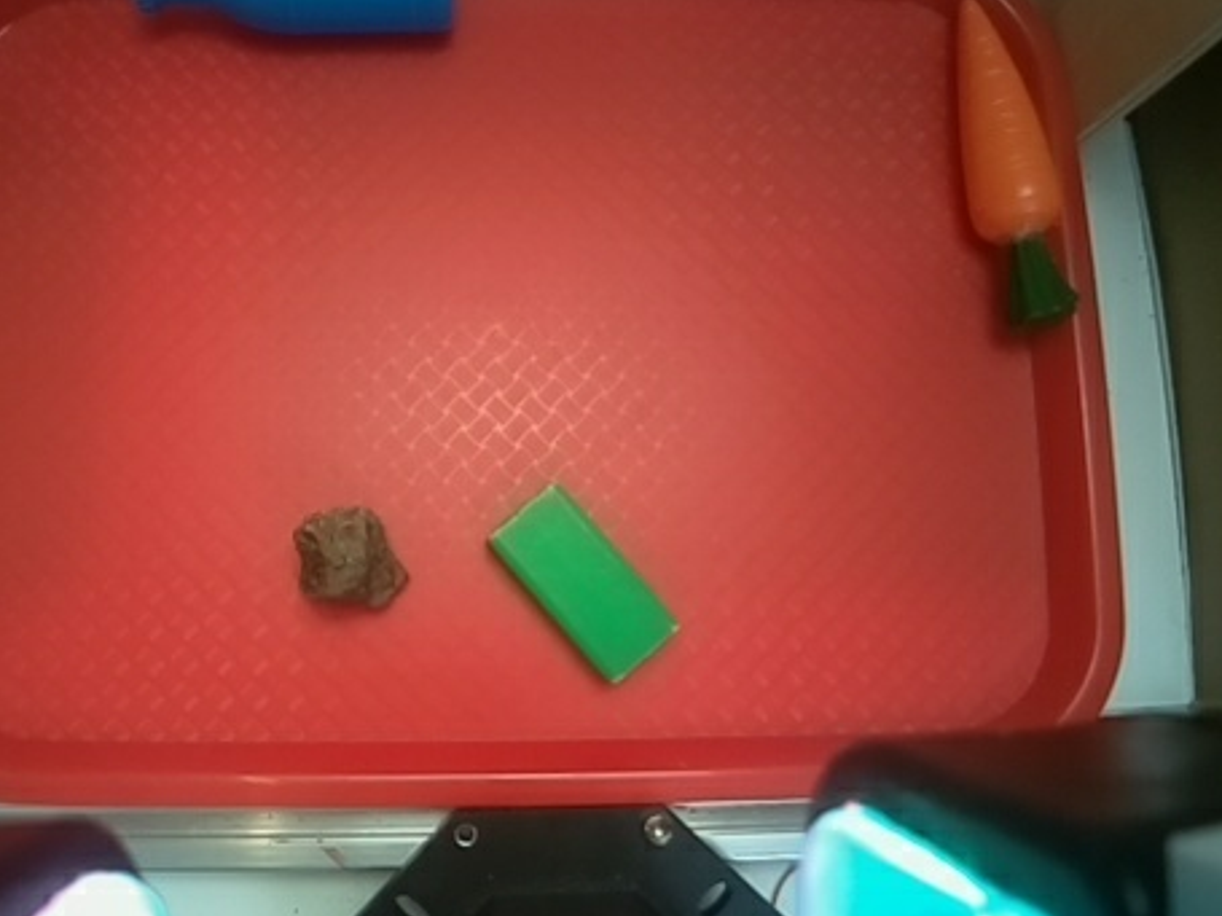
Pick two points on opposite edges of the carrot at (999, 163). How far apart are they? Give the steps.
True span: about 3.0 cm
Endpoints: (963, 169), (1048, 157)
Apparent span = sqrt((1048 - 963)^2 + (169 - 157)^2) = 86 px
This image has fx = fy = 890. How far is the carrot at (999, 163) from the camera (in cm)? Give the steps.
Distance = focal length * true span / apparent span = 890 * 3.0 / 86 = 31.0 cm
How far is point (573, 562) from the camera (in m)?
0.306
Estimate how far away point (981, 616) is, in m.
0.315
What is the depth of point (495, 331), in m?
0.319
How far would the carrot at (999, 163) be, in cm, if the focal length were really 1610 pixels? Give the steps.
Distance = focal length * true span / apparent span = 1610 * 3.0 / 86 = 56.2 cm
